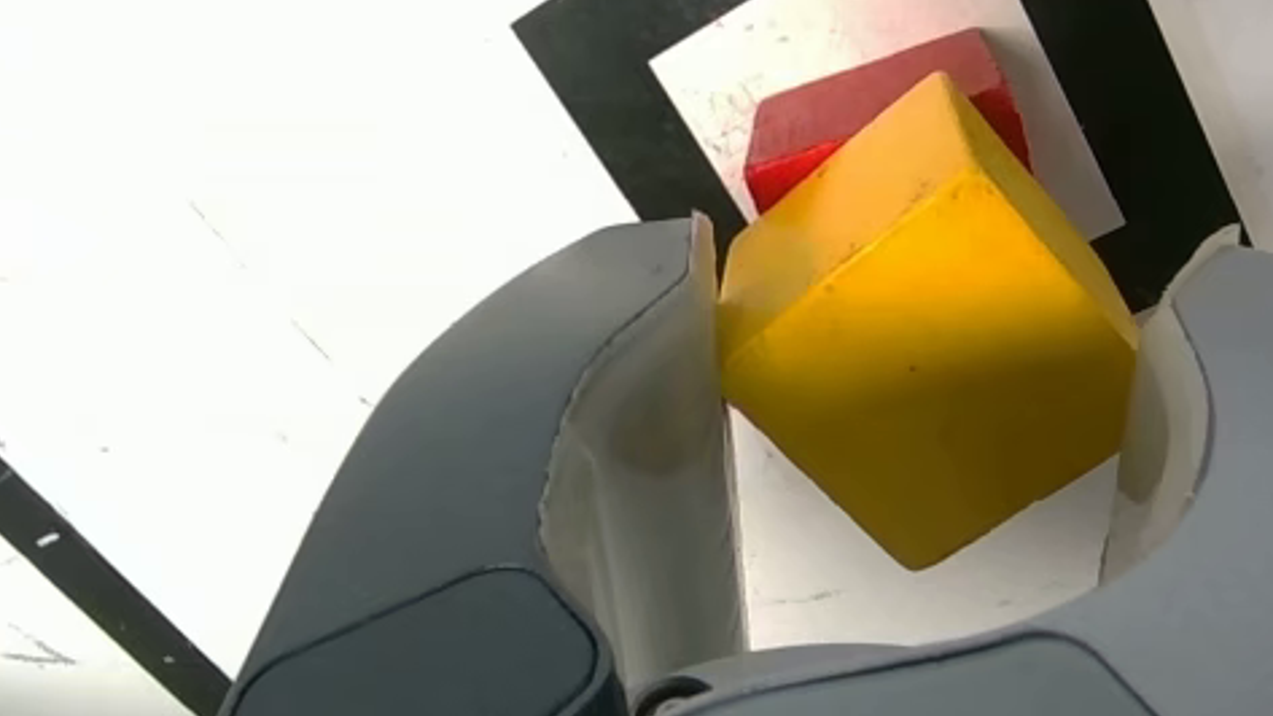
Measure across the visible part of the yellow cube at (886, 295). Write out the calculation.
Real size ≈ 5.2 cm
Opposite edges: (795, 187), (1051, 492)
Size in the image = √((1051 − 795)² + (492 − 187)²) = 398 px
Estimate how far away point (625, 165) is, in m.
0.20
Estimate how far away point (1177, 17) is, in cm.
17.5
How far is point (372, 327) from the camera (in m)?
0.22
